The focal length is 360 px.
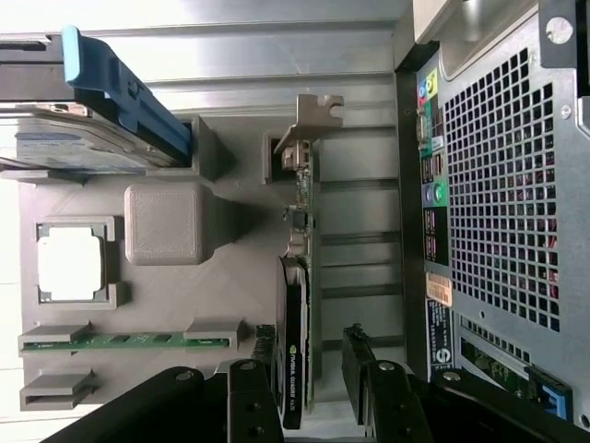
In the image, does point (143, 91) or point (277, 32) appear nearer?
point (143, 91)

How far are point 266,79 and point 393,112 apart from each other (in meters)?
0.097

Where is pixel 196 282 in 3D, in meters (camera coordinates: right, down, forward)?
(-0.071, 0.042, 0.265)

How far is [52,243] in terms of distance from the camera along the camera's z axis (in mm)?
244

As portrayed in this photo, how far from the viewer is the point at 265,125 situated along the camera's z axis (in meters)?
0.264

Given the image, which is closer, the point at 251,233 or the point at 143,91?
the point at 143,91

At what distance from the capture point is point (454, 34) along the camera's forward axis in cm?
20.7

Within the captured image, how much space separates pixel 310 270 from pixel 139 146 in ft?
0.341

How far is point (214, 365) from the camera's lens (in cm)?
26.5

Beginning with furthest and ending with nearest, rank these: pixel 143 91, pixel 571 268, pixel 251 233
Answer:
1. pixel 251 233
2. pixel 143 91
3. pixel 571 268

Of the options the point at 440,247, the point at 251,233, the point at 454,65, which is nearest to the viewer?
the point at 454,65

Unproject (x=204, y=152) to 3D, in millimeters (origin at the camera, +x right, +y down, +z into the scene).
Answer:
(-58, -47, 233)

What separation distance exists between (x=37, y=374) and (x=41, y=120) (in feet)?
0.735

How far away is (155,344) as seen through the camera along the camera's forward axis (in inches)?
9.50

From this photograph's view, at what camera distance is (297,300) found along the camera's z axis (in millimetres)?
190

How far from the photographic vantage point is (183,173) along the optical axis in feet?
0.733

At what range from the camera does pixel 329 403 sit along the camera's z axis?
275mm

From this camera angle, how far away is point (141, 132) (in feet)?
0.506

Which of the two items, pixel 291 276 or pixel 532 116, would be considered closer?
pixel 532 116

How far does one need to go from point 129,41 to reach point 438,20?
215 mm

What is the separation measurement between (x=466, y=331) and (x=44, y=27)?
372mm

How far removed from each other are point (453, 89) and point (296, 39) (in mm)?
126

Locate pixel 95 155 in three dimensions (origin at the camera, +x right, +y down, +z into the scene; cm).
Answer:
(-10.3, -3.6, 18.6)
